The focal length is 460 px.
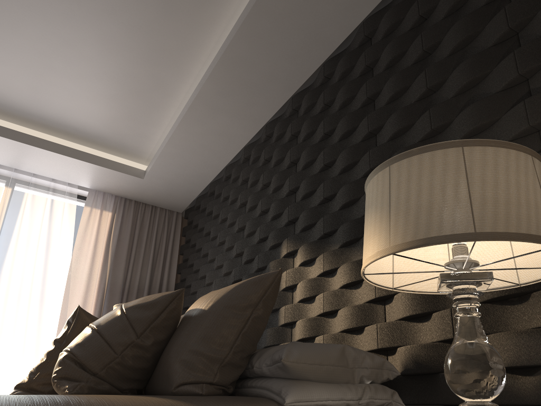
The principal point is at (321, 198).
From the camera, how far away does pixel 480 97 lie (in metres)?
1.71

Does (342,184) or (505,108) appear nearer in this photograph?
(505,108)

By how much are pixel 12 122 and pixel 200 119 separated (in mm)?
1670

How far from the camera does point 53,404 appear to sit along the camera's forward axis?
3.88 feet

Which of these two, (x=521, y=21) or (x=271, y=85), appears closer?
(x=521, y=21)

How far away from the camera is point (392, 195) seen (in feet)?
3.27

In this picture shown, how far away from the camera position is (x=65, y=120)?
3.76m

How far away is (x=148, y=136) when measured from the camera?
397cm

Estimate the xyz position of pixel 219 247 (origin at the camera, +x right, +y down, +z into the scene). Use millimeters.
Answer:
(-845, 403, 3845)

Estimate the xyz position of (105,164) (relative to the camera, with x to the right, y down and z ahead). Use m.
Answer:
(-1.92, -0.30, 4.12)

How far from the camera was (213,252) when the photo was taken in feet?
12.7

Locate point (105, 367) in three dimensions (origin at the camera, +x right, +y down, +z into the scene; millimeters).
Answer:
(-785, 615, 1691)

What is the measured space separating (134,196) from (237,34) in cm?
267

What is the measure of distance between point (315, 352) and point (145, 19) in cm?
222

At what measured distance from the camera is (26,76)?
325cm

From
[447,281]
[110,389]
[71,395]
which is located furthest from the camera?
[110,389]

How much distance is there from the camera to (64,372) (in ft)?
5.37

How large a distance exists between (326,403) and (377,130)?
125 centimetres

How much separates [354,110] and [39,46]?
2119 mm

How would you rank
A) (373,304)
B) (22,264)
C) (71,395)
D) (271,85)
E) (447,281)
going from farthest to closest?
1. (22,264)
2. (271,85)
3. (373,304)
4. (71,395)
5. (447,281)

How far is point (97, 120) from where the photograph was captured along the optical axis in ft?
12.3

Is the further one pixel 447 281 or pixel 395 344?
pixel 395 344

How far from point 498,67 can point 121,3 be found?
2136mm
